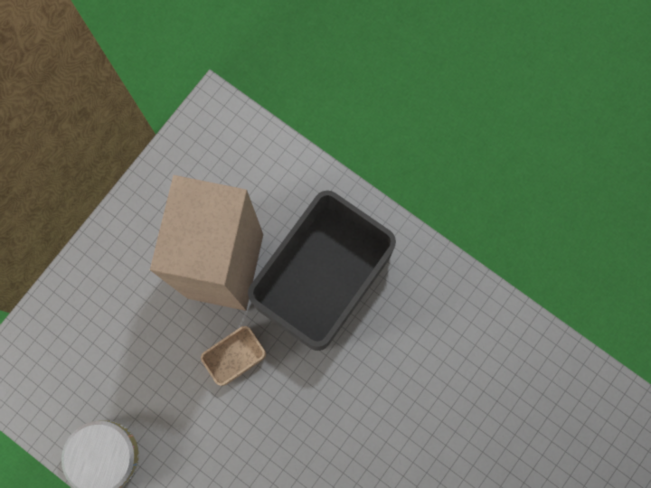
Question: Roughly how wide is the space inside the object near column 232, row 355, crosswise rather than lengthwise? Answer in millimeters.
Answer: 42

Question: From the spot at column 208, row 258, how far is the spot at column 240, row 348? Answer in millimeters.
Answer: 237

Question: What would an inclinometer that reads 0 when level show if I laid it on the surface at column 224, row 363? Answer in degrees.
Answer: 0

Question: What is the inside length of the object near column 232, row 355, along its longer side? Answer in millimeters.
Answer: 65

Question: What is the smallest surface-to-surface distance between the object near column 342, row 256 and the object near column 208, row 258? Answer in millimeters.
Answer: 5

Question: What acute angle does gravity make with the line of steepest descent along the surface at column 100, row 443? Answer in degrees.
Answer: 90

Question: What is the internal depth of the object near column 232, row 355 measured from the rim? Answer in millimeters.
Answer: 21

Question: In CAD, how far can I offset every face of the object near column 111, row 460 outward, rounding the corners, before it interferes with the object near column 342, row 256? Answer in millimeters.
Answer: 212

